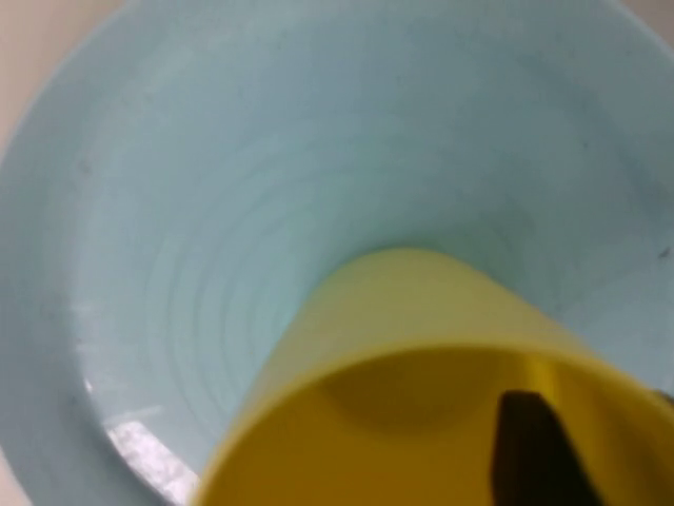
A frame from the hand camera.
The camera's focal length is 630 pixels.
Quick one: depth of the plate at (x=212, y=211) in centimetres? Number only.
16.5
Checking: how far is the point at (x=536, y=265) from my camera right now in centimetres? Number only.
16.7
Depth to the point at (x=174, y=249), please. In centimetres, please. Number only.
16.9
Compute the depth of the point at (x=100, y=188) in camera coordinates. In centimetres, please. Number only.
16.4
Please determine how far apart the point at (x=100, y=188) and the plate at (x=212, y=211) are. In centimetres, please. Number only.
2.9
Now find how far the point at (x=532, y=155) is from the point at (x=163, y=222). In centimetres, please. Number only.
9.5
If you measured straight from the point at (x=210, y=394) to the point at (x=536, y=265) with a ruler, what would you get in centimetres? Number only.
9.6
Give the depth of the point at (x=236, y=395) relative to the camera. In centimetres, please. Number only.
17.9
